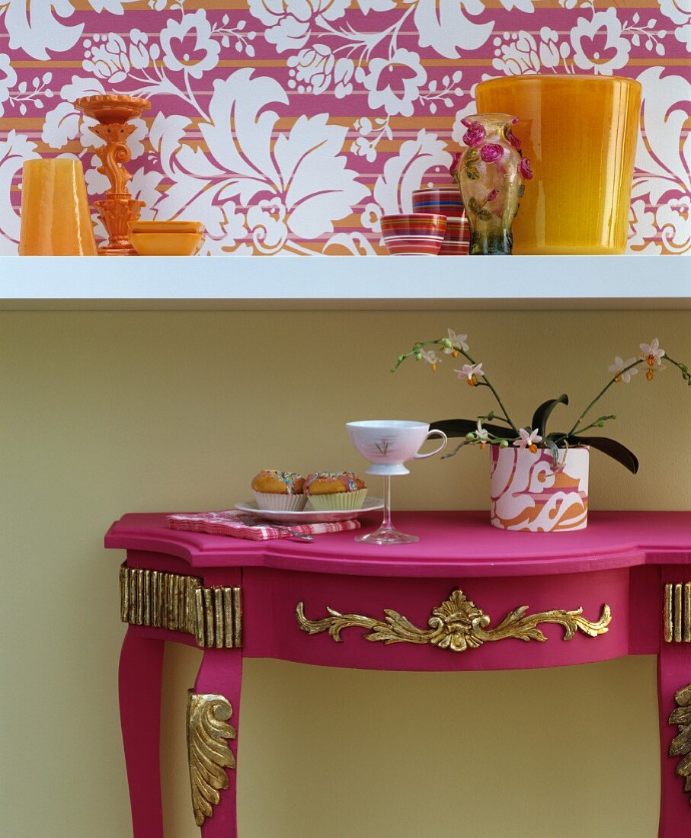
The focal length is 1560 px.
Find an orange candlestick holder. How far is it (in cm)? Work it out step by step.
Position in the image: (115, 166)
Edge pixels: (111, 94), (119, 254)
Apparent span = sqrt((119 - 111)**2 + (254 - 94)**2) = 160 px
Physical span ~ 21.3 cm
Depth = focal length * physical span / apparent span = 1560 * 21.3 / 160 = 207.7 cm
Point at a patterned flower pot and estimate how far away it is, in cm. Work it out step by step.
Position in the image: (539, 489)
Edge pixels: (491, 487), (587, 491)
Apparent span = sqrt((587 - 491)**2 + (491 - 487)**2) = 96 px
Physical span ~ 12.0 cm
Depth = focal length * physical span / apparent span = 1560 * 12.0 / 96 = 195.0 cm
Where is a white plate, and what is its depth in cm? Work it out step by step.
Position in the image: (311, 513)
Edge pixels: (235, 508), (382, 506)
Apparent span = sqrt((382 - 235)**2 + (508 - 506)**2) = 147 px
Physical span ~ 18.6 cm
Depth = focal length * physical span / apparent span = 1560 * 18.6 / 147 = 197.4 cm
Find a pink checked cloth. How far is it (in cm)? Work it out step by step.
Position in the image: (250, 526)
Edge pixels: (166, 519), (359, 528)
Apparent span = sqrt((359 - 166)**2 + (528 - 519)**2) = 193 px
Physical span ~ 24.0 cm
Depth = focal length * physical span / apparent span = 1560 * 24.0 / 193 = 194.0 cm
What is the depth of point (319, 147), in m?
2.119
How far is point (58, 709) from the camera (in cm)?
219.3
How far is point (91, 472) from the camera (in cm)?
217.1
